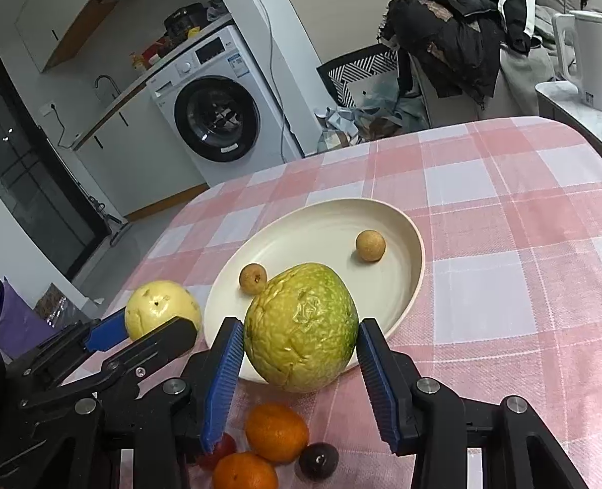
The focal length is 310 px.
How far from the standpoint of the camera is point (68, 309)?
4.144 ft

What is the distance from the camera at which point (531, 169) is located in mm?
253

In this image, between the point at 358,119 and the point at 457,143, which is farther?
the point at 358,119

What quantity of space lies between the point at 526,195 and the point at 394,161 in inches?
7.18

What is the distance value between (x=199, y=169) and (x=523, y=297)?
1.738 m

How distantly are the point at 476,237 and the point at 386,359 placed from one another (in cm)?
18.9

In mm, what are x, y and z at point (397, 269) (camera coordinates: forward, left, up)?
(240, -77, -20)

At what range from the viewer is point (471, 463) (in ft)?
0.379

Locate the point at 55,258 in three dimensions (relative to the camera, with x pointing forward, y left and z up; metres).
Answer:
(1.840, 1.903, -0.095)

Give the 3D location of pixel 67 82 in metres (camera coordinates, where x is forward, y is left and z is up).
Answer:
(1.757, 1.940, 1.373)

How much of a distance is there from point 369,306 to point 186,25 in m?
1.861

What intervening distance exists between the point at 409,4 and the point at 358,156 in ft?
2.733

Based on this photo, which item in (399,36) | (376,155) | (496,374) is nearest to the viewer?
(496,374)

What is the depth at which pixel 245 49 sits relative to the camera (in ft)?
3.870

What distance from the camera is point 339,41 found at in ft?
4.913

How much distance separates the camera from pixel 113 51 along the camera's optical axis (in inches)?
67.78

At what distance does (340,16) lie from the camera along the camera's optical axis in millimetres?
1387

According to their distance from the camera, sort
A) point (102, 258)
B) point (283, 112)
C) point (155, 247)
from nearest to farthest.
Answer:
1. point (155, 247)
2. point (283, 112)
3. point (102, 258)

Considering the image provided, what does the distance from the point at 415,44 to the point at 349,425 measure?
1045mm

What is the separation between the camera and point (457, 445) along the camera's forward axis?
0.173ft

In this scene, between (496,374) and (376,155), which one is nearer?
(496,374)

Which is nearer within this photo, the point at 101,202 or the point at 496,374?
the point at 496,374

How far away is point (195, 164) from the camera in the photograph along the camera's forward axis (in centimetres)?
164.9
